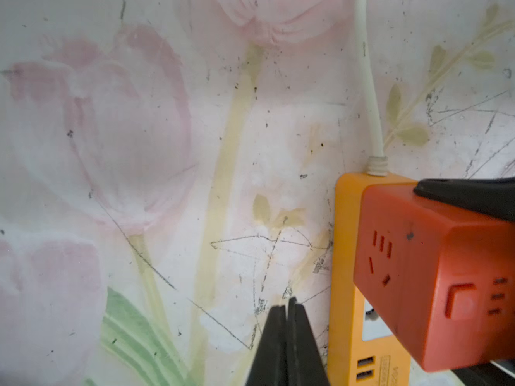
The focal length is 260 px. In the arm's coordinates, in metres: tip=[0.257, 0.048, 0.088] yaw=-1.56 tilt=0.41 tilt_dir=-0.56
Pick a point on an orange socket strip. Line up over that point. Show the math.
Orange socket strip: pixel (348, 269)
Spot straight below the gripper: (258, 240)
Gap right in the picture: about 0.055 m
Gap up in the picture: about -0.017 m
Picture right, in the arm's axes = (cos(yaw), sin(yaw)) = (cos(-1.56), sin(-1.56)) = (0.011, -1.000)
Picture up, in the arm's axes = (-sin(yaw), cos(yaw)) = (1.000, 0.011)
Move = gap right * picture right + gap up * picture up = 0.055 * (0.011, -1.000) + (-0.017) * (1.000, 0.011) = (-0.016, -0.055) m
New position = tip + move = (0.257, 0.048) + (-0.016, -0.055) = (0.241, -0.007) m
Length of the move = sqrt((-0.016)^2 + (-0.055)^2) = 0.057 m
Lined up before the move (within 0.02 m)? 0.057 >= 0.02, so no
